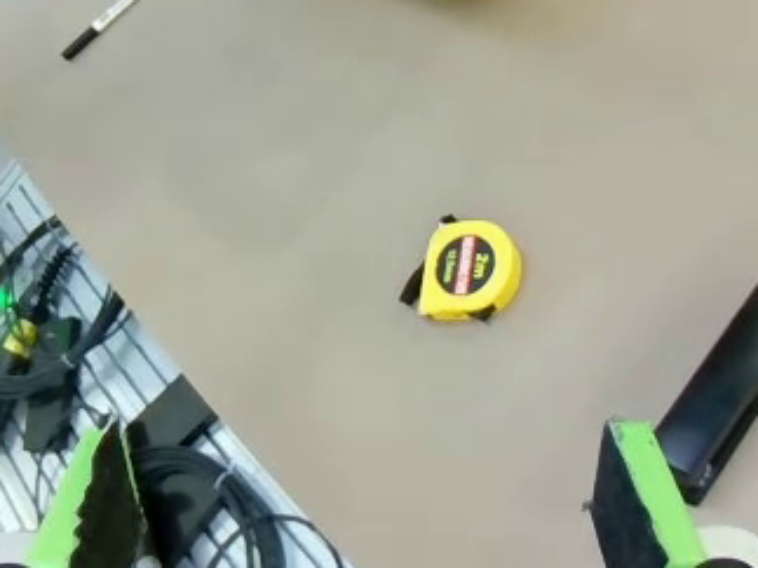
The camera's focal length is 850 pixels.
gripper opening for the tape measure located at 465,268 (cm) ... 6
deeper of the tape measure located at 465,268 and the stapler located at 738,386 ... tape measure
